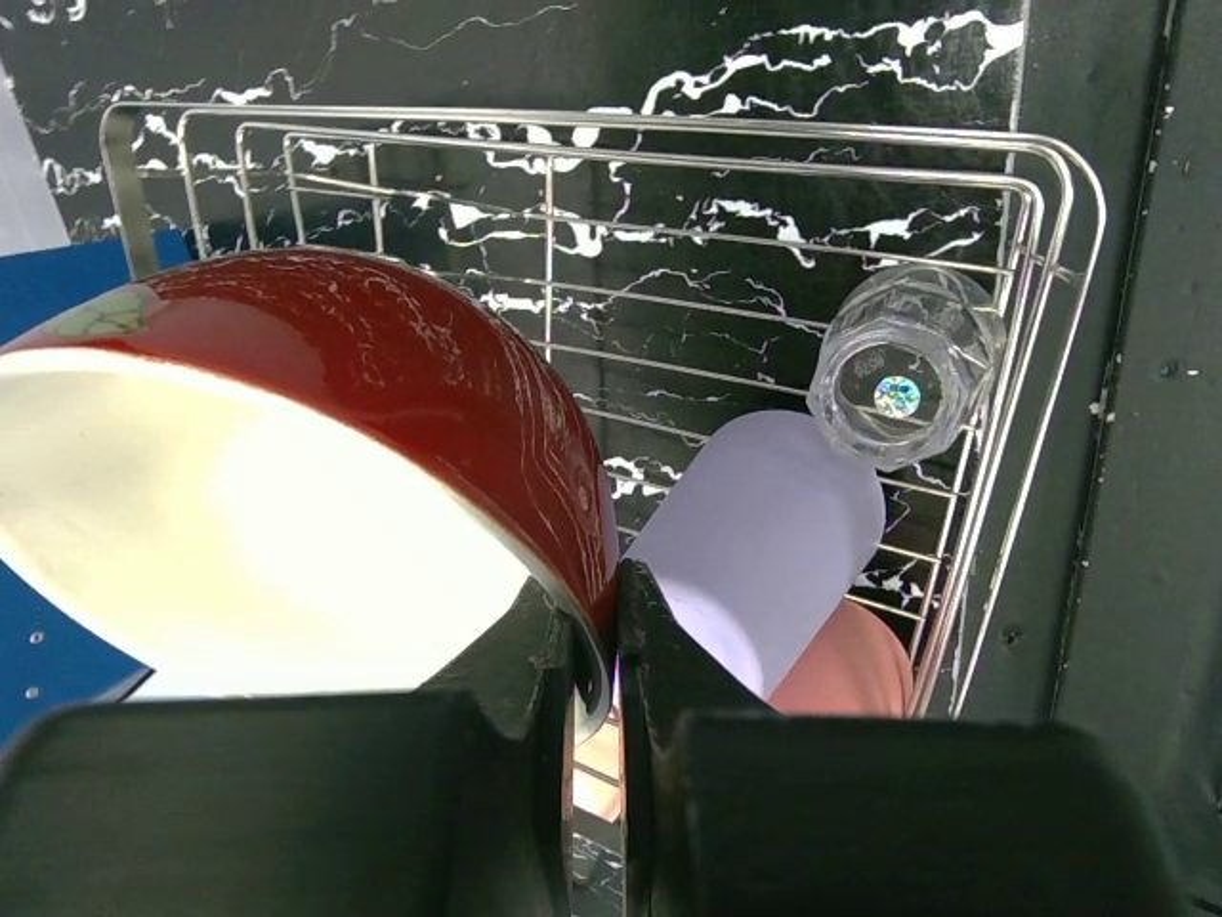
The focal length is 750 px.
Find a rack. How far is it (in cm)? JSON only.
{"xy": [676, 258], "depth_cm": 33.5}
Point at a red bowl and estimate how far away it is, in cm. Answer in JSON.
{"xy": [291, 469], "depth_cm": 16.4}
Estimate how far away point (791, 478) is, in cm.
27.2
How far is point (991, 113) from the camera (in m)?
0.253
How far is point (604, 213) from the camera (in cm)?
34.5
